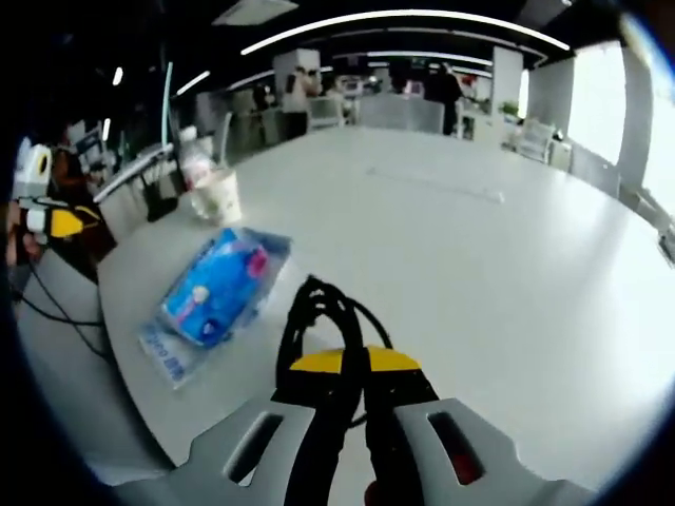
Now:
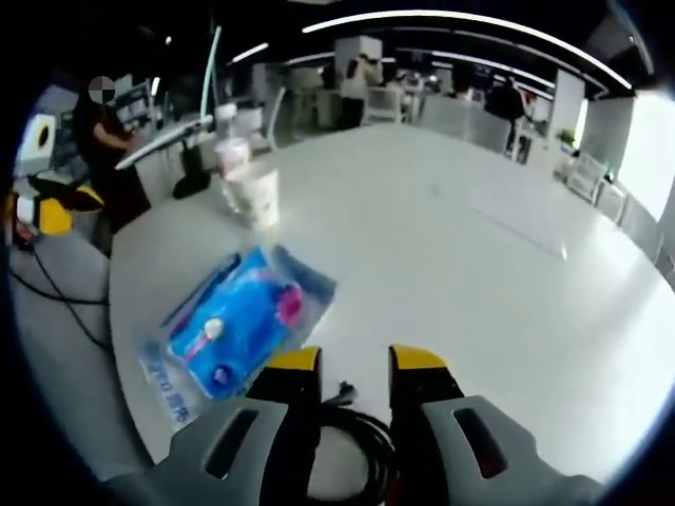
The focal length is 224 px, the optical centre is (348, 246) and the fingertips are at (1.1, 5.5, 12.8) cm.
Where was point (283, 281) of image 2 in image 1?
[250, 247]
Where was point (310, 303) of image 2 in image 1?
[273, 259]
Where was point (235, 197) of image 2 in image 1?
[204, 202]
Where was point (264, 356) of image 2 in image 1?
[242, 305]
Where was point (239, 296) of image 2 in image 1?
[218, 265]
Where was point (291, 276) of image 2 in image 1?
[256, 242]
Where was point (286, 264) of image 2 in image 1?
[252, 235]
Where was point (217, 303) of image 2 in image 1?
[201, 273]
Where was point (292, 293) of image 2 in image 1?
[258, 254]
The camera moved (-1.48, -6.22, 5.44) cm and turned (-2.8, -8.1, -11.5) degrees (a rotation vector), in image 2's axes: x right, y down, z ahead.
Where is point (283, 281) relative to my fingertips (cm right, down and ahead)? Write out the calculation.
Match in image 1: (250, 247)
Lens distortion: small
Corrected for the turn = (250, 247) rotated by (2.8, 8.1, 11.5) degrees = (288, 221)
Disparity in y = 221 - 281 = -60 px
Pixels from centre = 221 - 246 = -25 px
Depth = (focal length * move down - pixels from centre * move ahead) / disparity = (224 * (-6.22) - (-25) * 5.44) / (-60) = (-1393.28 - (-136)) / (-60) = -1257.28 / (-60) = 21.0 cm
Right of the camera ~ -6.4 cm
Down from the camera ~ 3.4 cm
Offset = (right, down, depth) - fingertips = (-6.4, 3.4, 21.0) - (1.1, 5.5, 12.8) = (-7.5, -2.1, 8.2) cm
Between the fingers? no
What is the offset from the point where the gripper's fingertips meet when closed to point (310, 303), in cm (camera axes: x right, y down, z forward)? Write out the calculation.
Match in image 1: (273, 259)
Lens distortion: small
Corrected for the turn = (273, 259) rotated by (2.8, 8.1, 11.5) degrees = (307, 236)
Disparity in y = 236 - 303 = -67 px
Pixels from centre = 236 - 246 = -10 px
Depth = (focal length * move down - pixels from centre * move ahead) / disparity = (224 * (-6.22) - (-10) * 5.44) / (-67) = (-1393.28 - (-54.4)) / (-67) = -1338.88 / (-67) = 20.0 cm
Right of the camera ~ -3.5 cm
Down from the camera ~ 5.2 cm
Offset = (right, down, depth) - fingertips = (-3.5, 5.2, 20.0) - (1.1, 5.5, 12.8) = (-4.6, -0.3, 7.2) cm
Between the fingers? no
